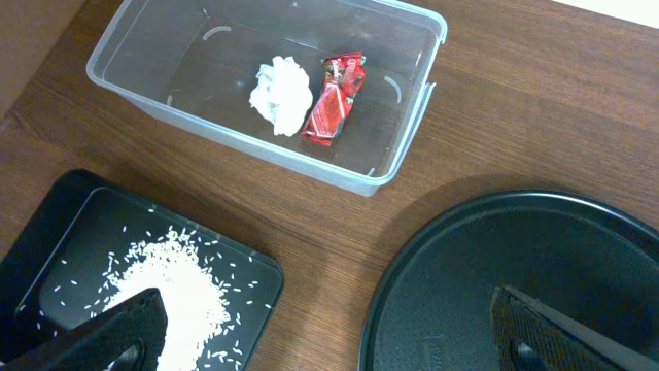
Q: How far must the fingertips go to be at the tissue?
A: 31.3 cm
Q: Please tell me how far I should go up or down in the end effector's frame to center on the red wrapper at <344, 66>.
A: 2.6 cm up
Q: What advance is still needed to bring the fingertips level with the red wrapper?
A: 34.5 cm
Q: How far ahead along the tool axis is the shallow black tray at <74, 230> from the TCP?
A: 24.3 cm
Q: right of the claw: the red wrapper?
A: yes
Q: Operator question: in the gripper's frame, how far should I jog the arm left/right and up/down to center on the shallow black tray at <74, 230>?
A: 28.9 cm to the left and 13.8 cm down
